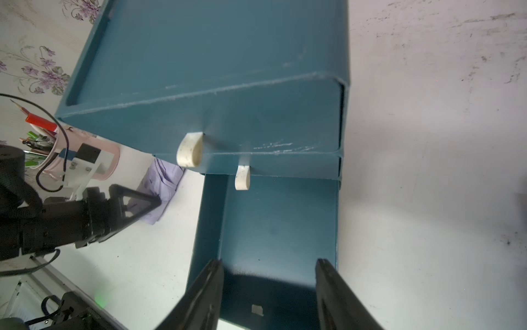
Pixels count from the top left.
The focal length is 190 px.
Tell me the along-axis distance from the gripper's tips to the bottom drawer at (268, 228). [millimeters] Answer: Approximately 143 mm
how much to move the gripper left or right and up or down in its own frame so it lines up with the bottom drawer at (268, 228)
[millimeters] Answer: Right by 3 mm and down by 114 mm
